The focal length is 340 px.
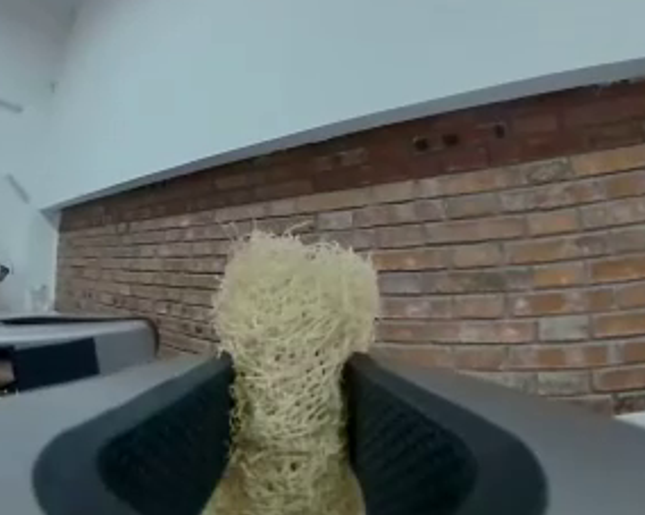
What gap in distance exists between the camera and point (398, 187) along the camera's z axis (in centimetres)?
89.1

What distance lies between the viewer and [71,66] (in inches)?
69.63

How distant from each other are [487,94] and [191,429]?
0.826 m

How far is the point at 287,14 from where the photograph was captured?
900mm

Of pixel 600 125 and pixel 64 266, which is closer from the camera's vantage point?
pixel 600 125

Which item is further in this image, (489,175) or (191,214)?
(191,214)

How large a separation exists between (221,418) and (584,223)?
0.854 meters

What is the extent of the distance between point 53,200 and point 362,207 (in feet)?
6.169

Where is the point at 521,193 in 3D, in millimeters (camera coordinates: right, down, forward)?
(470, -134, 748)

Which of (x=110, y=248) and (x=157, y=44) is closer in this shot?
(x=157, y=44)

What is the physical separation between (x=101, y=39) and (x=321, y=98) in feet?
5.836

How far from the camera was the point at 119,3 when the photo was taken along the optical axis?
1.508 meters

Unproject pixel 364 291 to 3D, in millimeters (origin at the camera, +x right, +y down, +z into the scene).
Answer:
(14, 11, 115)

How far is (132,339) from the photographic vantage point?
0.530ft

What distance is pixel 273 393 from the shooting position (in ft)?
0.348

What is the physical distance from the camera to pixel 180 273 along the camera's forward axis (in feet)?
4.252

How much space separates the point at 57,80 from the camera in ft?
6.191

